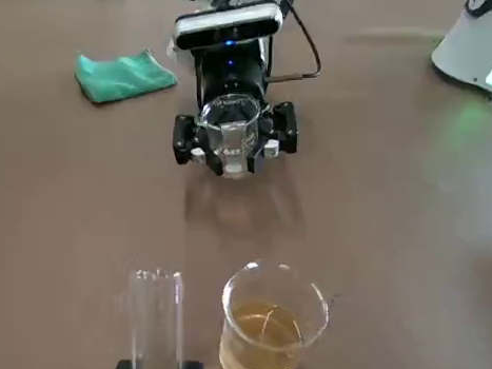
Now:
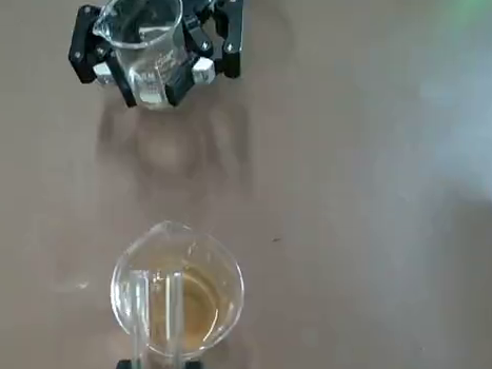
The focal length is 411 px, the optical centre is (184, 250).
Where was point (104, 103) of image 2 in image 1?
[186, 185]
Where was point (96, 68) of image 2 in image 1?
[192, 150]
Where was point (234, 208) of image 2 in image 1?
[298, 261]
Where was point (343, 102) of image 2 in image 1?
[378, 185]
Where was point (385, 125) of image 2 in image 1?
[415, 202]
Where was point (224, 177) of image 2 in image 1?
[288, 239]
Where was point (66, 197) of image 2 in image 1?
[161, 252]
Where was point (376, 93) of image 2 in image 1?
[404, 179]
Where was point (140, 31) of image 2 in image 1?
[225, 128]
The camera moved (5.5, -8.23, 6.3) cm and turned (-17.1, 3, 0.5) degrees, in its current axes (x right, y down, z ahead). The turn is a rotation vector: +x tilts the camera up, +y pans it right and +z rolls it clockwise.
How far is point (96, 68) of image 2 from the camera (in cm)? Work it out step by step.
Same point in image 1: (192, 150)
Lens distortion: small
With the camera's turn undone = (192, 150) rotated by (17.1, -3, -0.5) degrees = (168, 5)
Disparity in x = 168 - 96 = 72 px
Pixels from centre = 168 - 184 = -16 px
Depth = (focal length × move right - pixels from centre × move ahead) / disparity = (411 × 5.5 - (-16) × 6.3) / 72 = (2260.5 - (-100.8)) / 72 = 2361.3 / 72 = 32.8 cm
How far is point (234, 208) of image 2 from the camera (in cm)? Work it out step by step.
Same point in image 1: (298, 261)
Lens distortion: small
With the camera's turn undone = (298, 261) rotated by (17.1, -3, -0.5) degrees = (278, 135)
Disparity in y = 135 - 208 = -73 px
Pixels from centre = 135 - 250 = -115 px
Depth = (focal length × move down - pixels from centre × move ahead) / disparity = (411 × (-8.23) - (-115) × 6.3) / (-73) = (-3382.53 - (-724.5)) / (-73) = -2658.03 / (-73) = 36.4 cm
